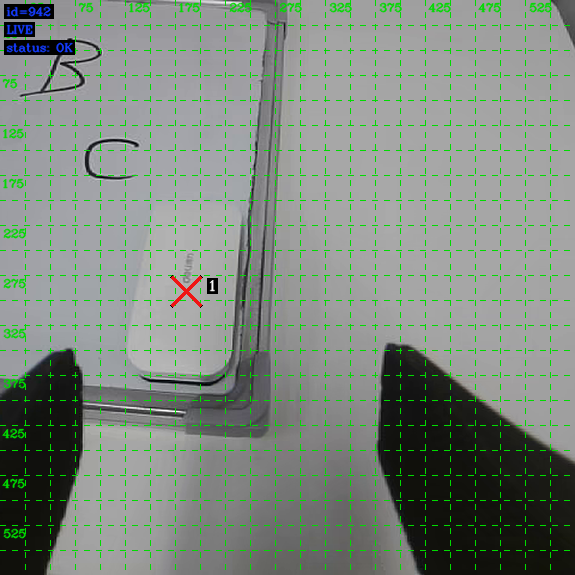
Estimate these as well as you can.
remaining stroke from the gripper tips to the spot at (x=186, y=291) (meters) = 0.223
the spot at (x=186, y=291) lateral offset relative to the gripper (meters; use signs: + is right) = -0.023
